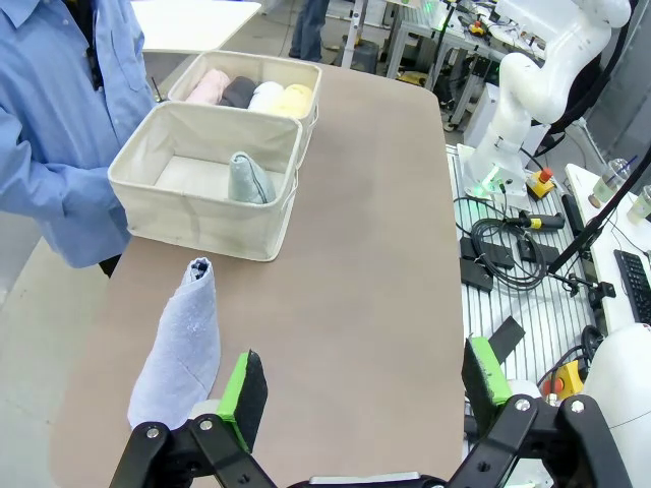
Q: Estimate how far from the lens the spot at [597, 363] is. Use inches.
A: Roughly 15.4 in
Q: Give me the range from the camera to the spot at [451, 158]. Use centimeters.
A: Roughly 110.3 cm
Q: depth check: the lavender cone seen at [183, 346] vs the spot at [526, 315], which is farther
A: The spot at [526, 315]
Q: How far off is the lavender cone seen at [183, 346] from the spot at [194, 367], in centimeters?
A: Roughly 4.0 cm
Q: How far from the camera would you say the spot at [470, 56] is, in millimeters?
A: Roughly 2286 mm
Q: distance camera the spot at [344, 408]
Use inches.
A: Roughly 19.2 in
